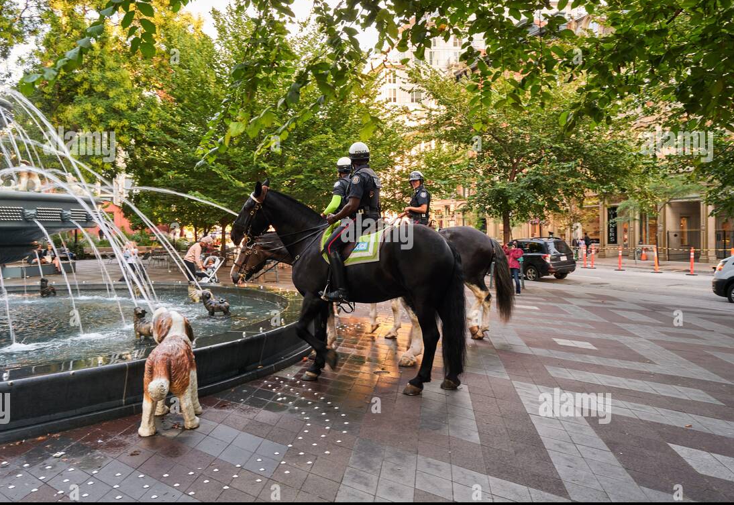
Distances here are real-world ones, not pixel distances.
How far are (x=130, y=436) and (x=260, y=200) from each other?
353 centimetres

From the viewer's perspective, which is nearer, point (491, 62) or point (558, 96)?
point (491, 62)

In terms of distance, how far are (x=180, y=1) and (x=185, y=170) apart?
52.6 feet

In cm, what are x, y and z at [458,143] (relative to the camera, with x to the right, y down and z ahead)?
(469, -553, 2155)

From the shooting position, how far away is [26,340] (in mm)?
6414

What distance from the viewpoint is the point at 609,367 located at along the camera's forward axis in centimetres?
667

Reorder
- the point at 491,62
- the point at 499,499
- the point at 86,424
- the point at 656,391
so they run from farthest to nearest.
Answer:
the point at 491,62 > the point at 656,391 > the point at 86,424 > the point at 499,499

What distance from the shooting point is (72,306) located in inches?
373

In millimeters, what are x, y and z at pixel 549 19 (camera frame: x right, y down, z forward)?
(2593, -3304, 6014)

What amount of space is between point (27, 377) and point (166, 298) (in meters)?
7.26

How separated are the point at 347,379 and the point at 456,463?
261 cm

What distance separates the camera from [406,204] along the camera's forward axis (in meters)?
21.2

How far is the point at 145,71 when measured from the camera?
22776mm

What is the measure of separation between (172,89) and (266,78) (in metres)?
17.9

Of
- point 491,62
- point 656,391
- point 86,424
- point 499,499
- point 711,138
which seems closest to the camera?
point 499,499

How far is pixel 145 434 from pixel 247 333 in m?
2.02

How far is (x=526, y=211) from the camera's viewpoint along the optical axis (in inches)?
807

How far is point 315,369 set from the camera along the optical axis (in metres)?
6.12

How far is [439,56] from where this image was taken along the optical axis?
71.4 metres

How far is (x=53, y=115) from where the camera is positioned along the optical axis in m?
21.4

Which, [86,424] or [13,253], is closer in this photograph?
[86,424]

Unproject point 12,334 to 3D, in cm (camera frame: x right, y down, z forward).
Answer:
(-539, 126, 652)

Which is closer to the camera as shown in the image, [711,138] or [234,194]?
[711,138]
